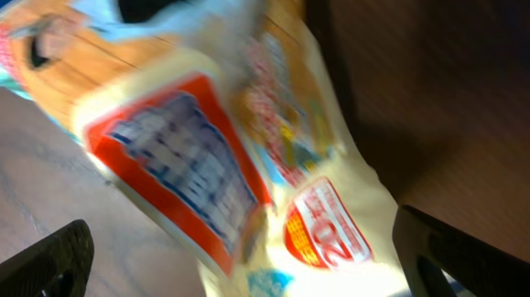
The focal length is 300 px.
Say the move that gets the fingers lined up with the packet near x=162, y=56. Translate 24 millimetres left and 53 millimetres up.
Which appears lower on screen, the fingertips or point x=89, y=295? Point x=89, y=295 is lower in the image.
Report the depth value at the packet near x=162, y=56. That's 97 millimetres.
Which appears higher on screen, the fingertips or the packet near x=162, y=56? In the picture, the packet near x=162, y=56 appears higher than the fingertips.
